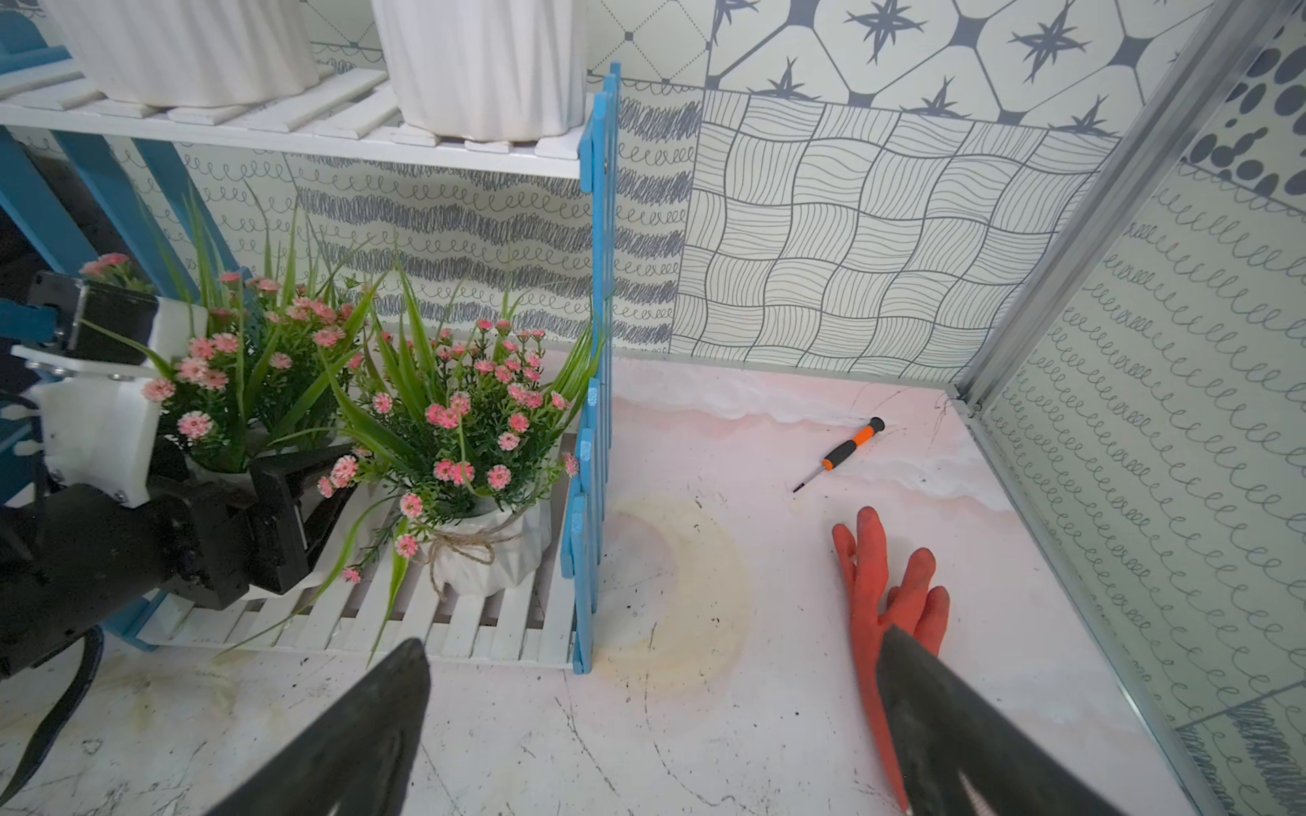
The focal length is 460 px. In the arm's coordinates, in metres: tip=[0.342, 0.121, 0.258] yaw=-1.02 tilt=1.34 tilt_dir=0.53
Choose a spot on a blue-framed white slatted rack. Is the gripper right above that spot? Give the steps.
Blue-framed white slatted rack: pixel (454, 620)
Going straight down, the gripper lands: below the image
Error right in the image ≈ -0.114 m
Error up in the image ≈ 0.108 m
Image right, in the arm's axes = (cos(yaw), sin(yaw)) = (cos(-1.02), sin(-1.02)) = (0.523, -0.852)
Image up, in the arm's axes = (-sin(yaw), cos(yaw)) = (0.852, 0.523)
Move = error right · image right + error up · image up = -0.114 · (0.523, -0.852) + 0.108 · (0.852, 0.523) = (0.032, 0.154) m
Target = tip + move = (0.342, 0.121) + (0.032, 0.154) = (0.374, 0.275) m
Length of the move = √(0.032² + 0.154²) = 0.157 m
Lined up (within 0.02 m)? 0.157 ≥ 0.02, so no
